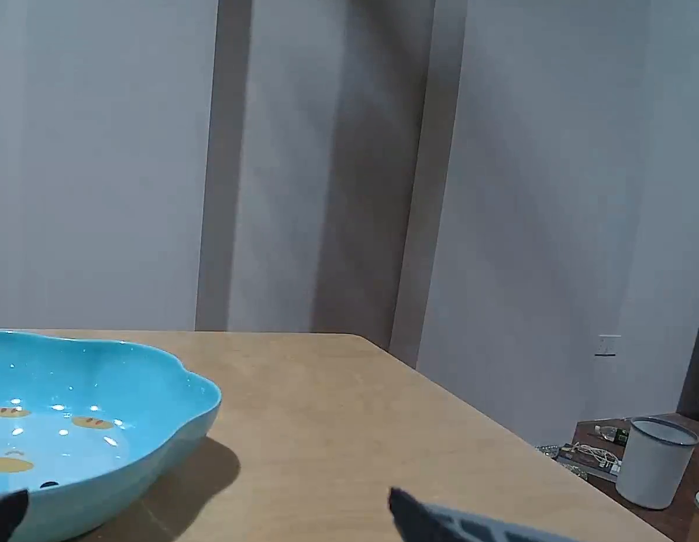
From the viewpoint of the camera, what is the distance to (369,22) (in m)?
1.942

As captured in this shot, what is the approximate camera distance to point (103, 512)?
0.231m

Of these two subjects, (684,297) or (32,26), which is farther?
(684,297)

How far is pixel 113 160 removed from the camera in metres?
1.455

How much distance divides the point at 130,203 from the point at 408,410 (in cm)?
122.9

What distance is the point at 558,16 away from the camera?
205.1 cm

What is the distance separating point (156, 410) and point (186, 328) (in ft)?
4.298

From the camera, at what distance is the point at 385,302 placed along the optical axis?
2.158 m

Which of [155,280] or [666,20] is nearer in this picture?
[155,280]

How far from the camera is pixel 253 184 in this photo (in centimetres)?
185.1

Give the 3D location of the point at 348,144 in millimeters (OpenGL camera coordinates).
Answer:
(7, 425, -1982)

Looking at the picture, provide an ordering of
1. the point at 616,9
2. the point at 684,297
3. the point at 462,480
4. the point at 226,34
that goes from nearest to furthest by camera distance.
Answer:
the point at 462,480
the point at 226,34
the point at 616,9
the point at 684,297

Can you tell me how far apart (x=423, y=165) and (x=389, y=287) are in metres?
0.439

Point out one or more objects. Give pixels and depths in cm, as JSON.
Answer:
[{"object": "light-blue lobed dish", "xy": [0, 427], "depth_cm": 32.6}]

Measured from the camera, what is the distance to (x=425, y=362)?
2042 mm

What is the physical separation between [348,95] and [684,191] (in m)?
1.785

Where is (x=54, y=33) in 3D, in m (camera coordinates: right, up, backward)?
(-0.717, 0.623, -1.338)

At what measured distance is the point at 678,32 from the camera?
2636mm
